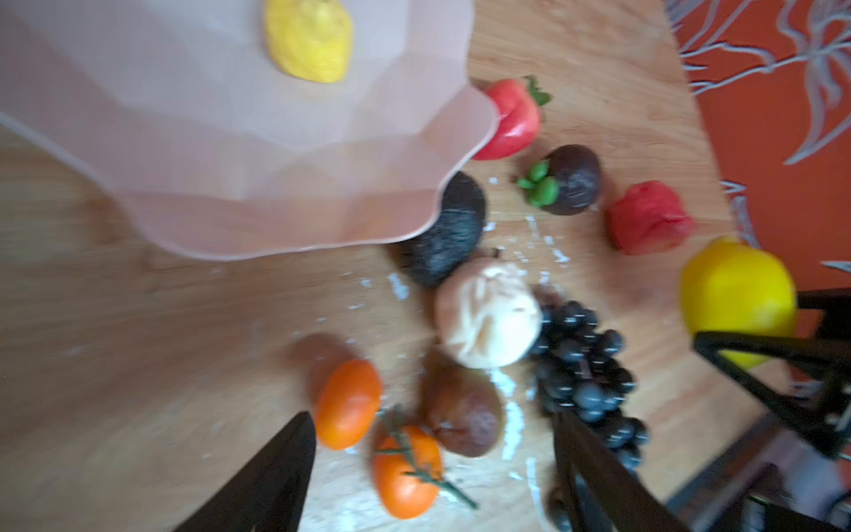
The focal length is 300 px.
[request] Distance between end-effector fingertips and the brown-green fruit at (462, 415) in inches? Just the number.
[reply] 3.4
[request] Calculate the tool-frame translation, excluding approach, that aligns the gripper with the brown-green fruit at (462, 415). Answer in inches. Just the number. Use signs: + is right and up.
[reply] [0.7, -2.6]
